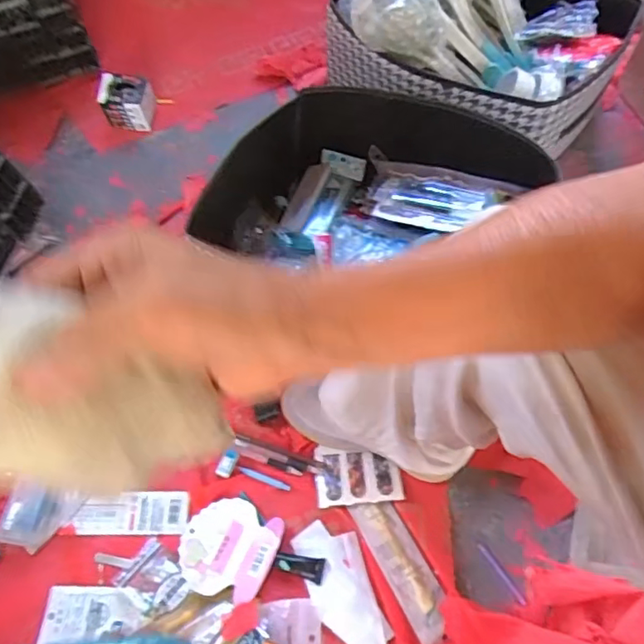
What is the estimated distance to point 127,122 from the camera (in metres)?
0.979

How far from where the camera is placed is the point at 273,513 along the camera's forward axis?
2.273 feet

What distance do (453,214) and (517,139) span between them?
139mm

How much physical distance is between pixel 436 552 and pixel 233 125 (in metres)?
0.756

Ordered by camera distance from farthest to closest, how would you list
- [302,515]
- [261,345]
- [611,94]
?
[611,94]
[302,515]
[261,345]

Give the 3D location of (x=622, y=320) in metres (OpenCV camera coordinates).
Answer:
(0.148, -0.001, 0.275)

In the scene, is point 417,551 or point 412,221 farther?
point 412,221

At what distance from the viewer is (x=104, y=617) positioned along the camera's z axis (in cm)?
62.6

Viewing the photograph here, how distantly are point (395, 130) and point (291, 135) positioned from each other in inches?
5.93

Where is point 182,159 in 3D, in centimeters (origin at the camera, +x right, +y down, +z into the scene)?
(-24.2, -28.3, 97.2)

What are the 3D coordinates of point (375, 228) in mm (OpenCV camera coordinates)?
(79, -137, 819)

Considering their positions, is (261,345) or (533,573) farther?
(533,573)

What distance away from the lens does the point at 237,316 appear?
199 millimetres

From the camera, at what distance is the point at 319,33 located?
3.512ft

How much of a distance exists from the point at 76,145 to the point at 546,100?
29.99 inches

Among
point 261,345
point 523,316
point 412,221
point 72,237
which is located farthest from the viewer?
point 72,237

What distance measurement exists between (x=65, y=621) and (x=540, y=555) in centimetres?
55.1

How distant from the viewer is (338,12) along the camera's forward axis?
0.824m

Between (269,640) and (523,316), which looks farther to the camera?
(269,640)

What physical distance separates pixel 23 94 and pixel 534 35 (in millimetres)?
864

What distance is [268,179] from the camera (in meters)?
0.830

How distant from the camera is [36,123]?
0.967 m

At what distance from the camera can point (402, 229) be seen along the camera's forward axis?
2.632 ft
